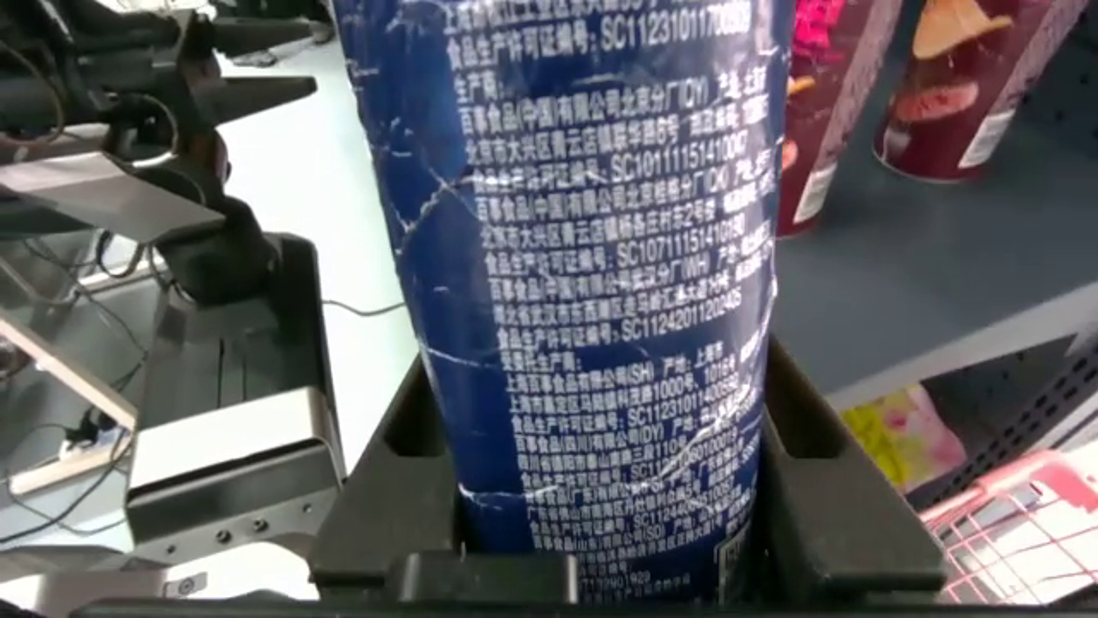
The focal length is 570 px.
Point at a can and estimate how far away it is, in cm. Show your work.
Pixel: (989, 42)
Edge pixels: (915, 37), (1020, 103)
Apparent span = √((1020 - 915)² + (103 - 37)²) = 124 px
Real span ≈ 6.4 cm
Depth = focal length × real span / apparent span = 570 × 6.4 / 124 = 29.4 cm
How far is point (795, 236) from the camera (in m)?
0.321
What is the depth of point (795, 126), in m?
0.262
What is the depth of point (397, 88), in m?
0.054
